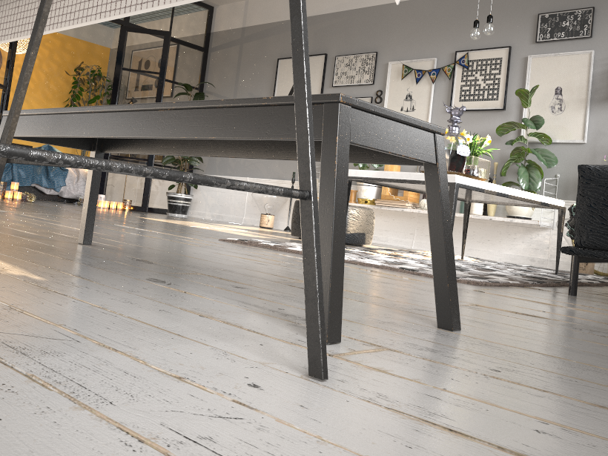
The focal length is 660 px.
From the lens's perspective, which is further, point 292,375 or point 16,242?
point 16,242

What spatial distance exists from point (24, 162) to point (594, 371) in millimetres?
1019

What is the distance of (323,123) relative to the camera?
49.1 inches

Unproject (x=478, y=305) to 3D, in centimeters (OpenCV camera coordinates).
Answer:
(55, 24, 212)

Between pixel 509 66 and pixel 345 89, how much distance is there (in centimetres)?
196

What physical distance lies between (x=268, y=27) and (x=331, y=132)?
24.6 feet

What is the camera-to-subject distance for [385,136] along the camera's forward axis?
1.34 m

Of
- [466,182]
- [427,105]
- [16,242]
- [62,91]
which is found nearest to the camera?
[16,242]

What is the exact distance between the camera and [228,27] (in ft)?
29.1

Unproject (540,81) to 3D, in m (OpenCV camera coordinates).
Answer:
(2.12, -1.31, 5.82)

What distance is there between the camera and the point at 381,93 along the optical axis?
7.01 metres

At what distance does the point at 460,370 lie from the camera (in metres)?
1.09

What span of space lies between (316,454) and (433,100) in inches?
247

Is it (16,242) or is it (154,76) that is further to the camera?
(154,76)

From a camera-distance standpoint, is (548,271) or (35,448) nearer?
(35,448)

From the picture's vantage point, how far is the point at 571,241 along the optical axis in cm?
507

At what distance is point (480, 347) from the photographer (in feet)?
4.34

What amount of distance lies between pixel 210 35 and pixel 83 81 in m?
2.45

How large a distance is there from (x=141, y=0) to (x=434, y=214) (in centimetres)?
80

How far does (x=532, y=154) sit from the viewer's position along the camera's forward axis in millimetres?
5855

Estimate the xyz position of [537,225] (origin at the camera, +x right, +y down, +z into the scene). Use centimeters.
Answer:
(205, -2, 580)

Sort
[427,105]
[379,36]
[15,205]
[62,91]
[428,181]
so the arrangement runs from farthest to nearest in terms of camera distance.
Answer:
[62,91] → [379,36] → [427,105] → [15,205] → [428,181]

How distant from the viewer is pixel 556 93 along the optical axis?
5.71 m
